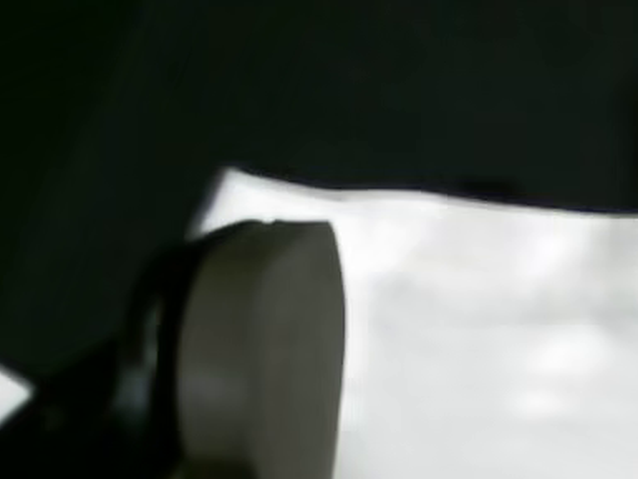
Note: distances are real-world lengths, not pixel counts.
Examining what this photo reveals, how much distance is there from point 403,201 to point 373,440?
2.16 inches

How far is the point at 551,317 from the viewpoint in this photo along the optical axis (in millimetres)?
204

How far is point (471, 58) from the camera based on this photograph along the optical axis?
0.219 m

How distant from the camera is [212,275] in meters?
0.083

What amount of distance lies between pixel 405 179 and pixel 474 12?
0.045 metres

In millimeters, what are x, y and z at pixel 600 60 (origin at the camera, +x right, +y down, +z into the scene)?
(69, -44, 216)

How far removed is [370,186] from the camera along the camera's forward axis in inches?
8.49

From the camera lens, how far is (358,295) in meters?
0.210

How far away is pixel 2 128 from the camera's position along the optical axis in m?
0.229

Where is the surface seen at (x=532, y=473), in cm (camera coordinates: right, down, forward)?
(4.8, 5.3, 19.7)

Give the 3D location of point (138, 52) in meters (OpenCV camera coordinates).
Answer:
(-0.040, -0.043, 0.229)

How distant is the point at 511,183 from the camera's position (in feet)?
0.695

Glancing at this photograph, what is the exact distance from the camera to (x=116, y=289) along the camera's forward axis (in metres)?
0.217

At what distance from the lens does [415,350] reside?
206 millimetres
